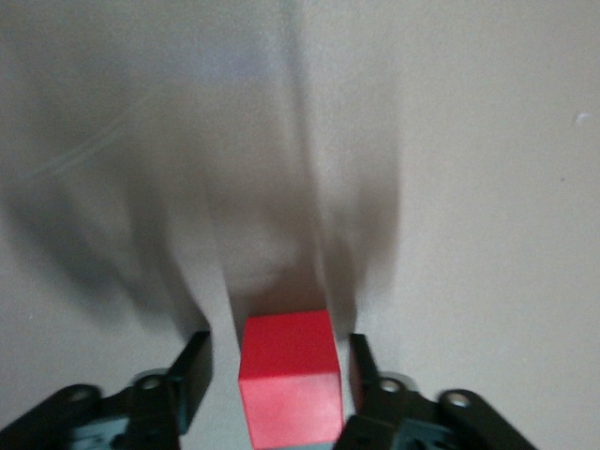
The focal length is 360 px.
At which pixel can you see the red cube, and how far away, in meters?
(290, 379), 0.120 meters

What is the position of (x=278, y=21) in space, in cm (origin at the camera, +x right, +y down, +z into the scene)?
(-0.8, -6.6, 11.4)

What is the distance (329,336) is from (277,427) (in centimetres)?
3.7

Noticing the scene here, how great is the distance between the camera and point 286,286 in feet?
0.497

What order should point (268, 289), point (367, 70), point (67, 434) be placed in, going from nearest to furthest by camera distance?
point (67, 434)
point (367, 70)
point (268, 289)

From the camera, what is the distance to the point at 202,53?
116mm

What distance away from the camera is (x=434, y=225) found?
14.7cm

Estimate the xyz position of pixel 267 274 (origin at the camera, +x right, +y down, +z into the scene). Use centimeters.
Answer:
(-1.4, 1.8, 14.8)

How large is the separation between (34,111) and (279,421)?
132mm

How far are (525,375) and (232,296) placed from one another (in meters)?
0.150

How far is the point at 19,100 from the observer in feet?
0.382

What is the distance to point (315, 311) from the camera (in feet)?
0.512

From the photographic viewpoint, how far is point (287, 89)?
0.122 meters

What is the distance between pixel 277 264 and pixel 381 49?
0.087 meters

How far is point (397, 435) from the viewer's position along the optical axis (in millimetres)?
89

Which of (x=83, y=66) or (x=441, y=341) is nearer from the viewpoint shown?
(x=83, y=66)

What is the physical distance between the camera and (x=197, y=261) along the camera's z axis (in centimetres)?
14.3

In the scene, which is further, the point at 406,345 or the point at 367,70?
the point at 406,345
